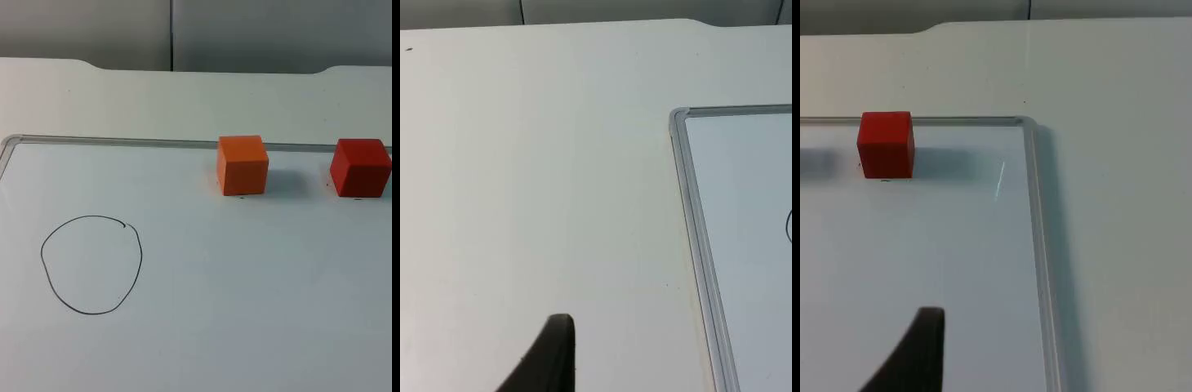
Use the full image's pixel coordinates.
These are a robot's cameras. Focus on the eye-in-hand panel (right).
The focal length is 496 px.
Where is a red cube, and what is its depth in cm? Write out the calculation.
Location: (885, 144)
Endpoints: (885, 112), (885, 178)
Span in pixels = 178 - 112 = 66 px
Real span ≈ 6.7 cm
Depth = focal length × real span / span in pixels = 496 × 6.7 / 66 = 50.4 cm
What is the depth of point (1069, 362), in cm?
38.8
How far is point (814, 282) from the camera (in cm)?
43.8
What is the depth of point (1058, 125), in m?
0.579
